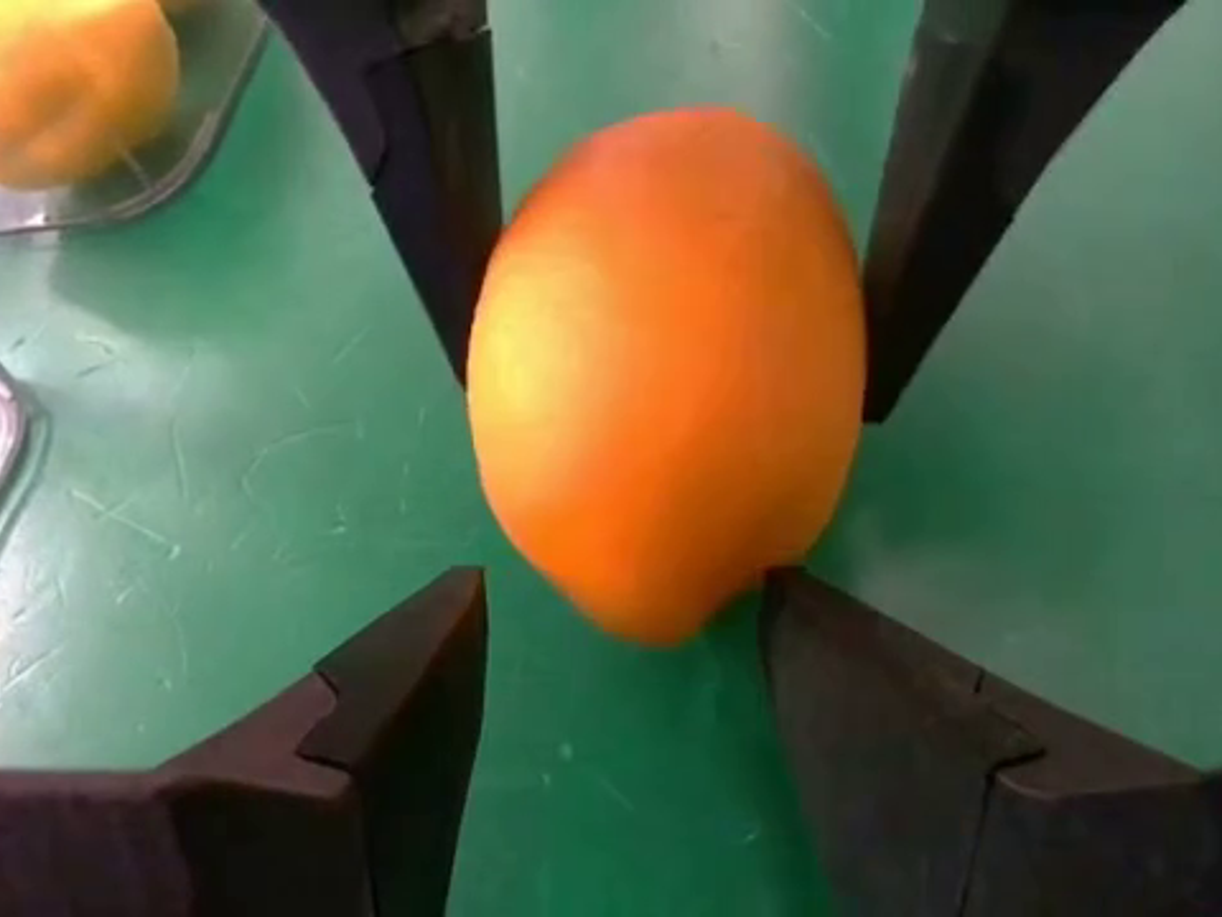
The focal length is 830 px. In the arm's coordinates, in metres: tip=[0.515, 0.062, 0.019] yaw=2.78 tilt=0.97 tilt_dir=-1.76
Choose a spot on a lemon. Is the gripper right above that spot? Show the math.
Lemon: pixel (34, 80)
Spot straight below the gripper: (634, 609)
Error right in the image ≈ -0.135 m
Error up in the image ≈ 0.144 m
Image right, in the arm's axes = (cos(yaw), sin(yaw)) = (cos(2.78), sin(2.78)) = (-0.935, 0.354)
Image up, in the arm's axes = (-sin(yaw), cos(yaw)) = (-0.354, -0.935)
Move = error right × image right + error up × image up = -0.135 × (-0.935, 0.354) + 0.144 × (-0.354, -0.935) = (0.075, -0.182) m
Goal = tip + move = (0.515, 0.062) + (0.075, -0.182) = (0.590, -0.120) m
Length of the move = √(0.075² + (-0.182)²) = 0.197 m
Lined up (within 0.02 m)? 0.197 ≥ 0.02, so no
